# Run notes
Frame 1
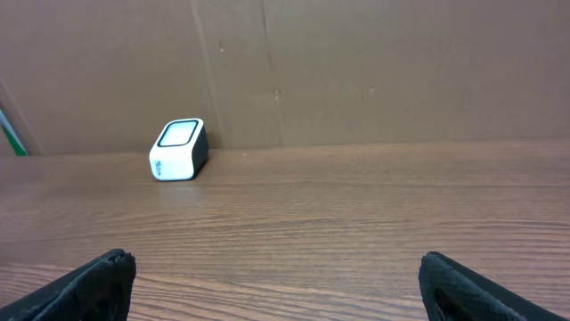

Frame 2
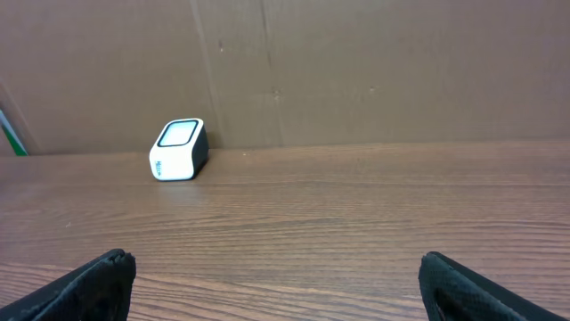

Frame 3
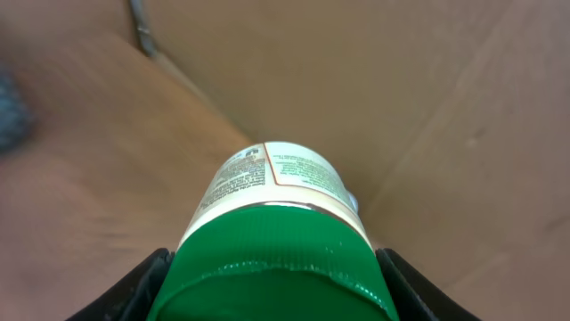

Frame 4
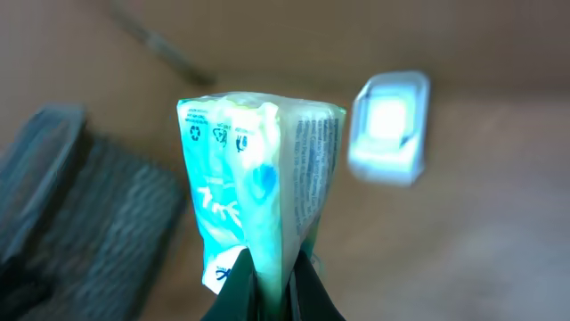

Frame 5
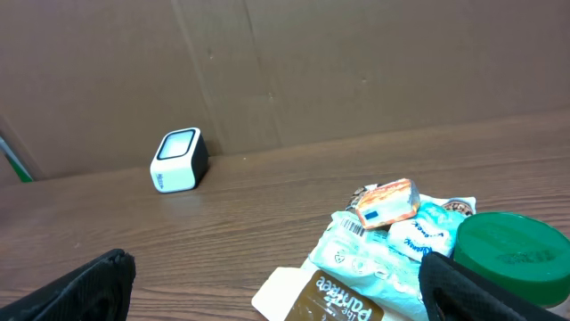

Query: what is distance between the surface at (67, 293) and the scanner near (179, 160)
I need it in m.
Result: Around 0.514m
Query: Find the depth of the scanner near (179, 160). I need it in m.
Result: Around 0.558m
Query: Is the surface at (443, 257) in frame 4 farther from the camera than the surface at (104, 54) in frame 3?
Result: No
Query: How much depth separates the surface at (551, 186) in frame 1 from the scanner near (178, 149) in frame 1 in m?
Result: Around 0.149m
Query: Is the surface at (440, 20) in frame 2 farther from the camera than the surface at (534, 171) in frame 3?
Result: Yes
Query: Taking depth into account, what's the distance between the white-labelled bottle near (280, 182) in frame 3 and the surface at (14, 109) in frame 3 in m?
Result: Around 0.542m
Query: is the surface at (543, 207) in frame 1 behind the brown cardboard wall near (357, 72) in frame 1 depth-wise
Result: No
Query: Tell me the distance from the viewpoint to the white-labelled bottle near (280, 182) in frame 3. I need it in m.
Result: Around 0.091m
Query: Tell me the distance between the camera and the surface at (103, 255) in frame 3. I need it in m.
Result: Around 0.373m
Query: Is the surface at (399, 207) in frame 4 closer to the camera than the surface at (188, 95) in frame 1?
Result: Yes
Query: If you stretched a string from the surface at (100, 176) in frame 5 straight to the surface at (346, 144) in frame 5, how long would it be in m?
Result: Around 0.646m
